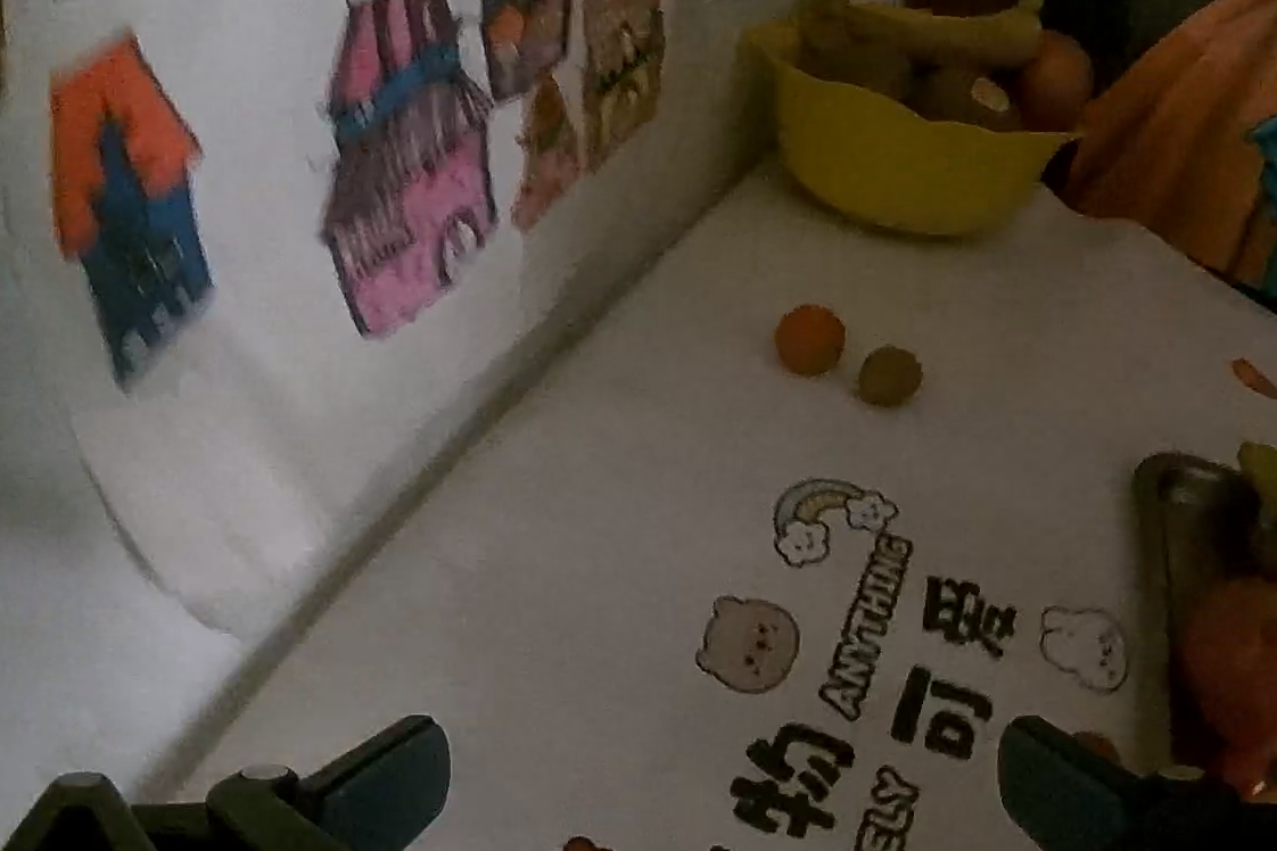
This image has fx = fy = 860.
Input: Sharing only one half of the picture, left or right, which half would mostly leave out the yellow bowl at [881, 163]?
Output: left
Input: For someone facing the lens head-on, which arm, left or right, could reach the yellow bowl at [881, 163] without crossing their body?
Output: left
